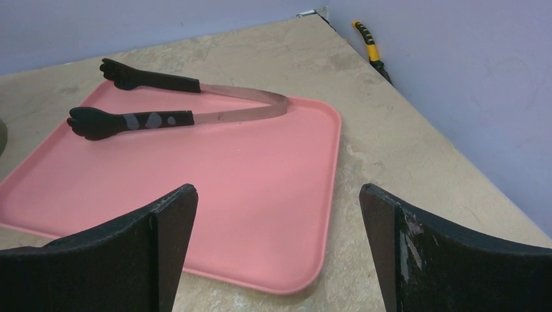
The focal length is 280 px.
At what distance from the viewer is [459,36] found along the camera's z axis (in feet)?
1.012

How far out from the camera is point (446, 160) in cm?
30.2

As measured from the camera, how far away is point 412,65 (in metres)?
0.387

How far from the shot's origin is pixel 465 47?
0.306 metres

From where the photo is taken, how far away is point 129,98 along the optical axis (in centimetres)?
35.5

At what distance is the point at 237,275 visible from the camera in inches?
8.90

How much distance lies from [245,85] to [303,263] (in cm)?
24.5

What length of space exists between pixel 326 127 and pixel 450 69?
0.164 meters

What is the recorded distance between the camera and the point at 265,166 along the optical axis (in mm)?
293

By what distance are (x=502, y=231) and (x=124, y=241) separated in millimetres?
301

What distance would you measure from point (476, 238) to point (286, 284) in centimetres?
17.4

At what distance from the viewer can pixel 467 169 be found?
0.294m

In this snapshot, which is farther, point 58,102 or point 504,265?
point 58,102

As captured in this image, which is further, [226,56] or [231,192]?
[226,56]

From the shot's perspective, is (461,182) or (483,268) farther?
(461,182)

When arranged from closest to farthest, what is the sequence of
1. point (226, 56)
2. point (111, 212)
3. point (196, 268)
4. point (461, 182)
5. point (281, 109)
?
1. point (196, 268)
2. point (111, 212)
3. point (461, 182)
4. point (281, 109)
5. point (226, 56)

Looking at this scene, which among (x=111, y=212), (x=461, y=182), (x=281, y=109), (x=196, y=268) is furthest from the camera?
(x=281, y=109)

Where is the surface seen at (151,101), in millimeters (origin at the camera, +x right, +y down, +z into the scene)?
(-163, -74, 353)

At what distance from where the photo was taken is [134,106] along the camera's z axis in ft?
1.140

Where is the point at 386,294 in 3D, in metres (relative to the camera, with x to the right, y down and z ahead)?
(0.042, 0.053, 0.111)

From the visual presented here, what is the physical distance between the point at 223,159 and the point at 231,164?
1.1 cm

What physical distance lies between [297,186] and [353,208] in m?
0.056

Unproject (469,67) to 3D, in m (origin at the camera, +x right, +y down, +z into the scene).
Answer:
(0.207, -0.103, 0.308)
